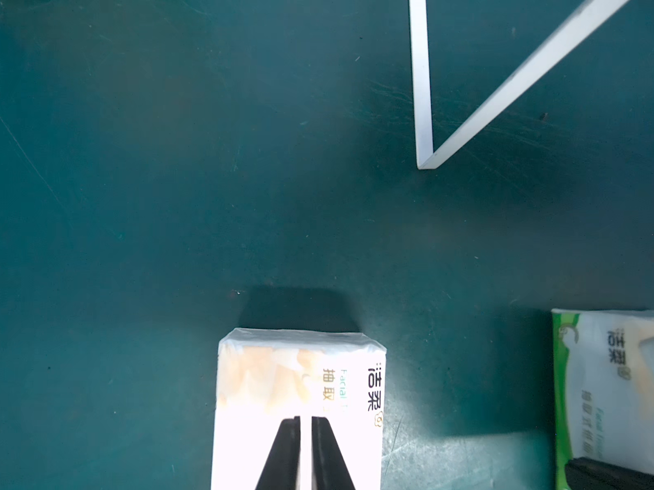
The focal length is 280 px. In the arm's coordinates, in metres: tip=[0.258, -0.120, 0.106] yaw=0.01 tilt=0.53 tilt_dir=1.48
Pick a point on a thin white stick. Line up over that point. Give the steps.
Thin white stick: pixel (546, 60)
Spot straight below the gripper: (302, 374)
Gap right in the picture ≈ 0.083 m
Gap up in the picture ≈ 0.114 m
Picture right, in the arm's axes = (cos(yaw), sin(yaw)) = (cos(0.01), sin(0.01)) = (1.000, 0.010)
Picture up, in the arm's axes = (-sin(yaw), cos(yaw)) = (-0.010, 1.000)
Move = gap right × picture right + gap up × picture up = 0.083 × (1.000, 0.010) + 0.114 × (-0.010, 1.000) = (0.082, 0.115) m
New position = tip + move = (0.258, -0.120) + (0.082, 0.115) = (0.340, -0.005) m
Length of the move = √(0.082² + 0.115²) = 0.141 m
Already lined up (within 0.02 m)? 0.141 ≥ 0.02, so no
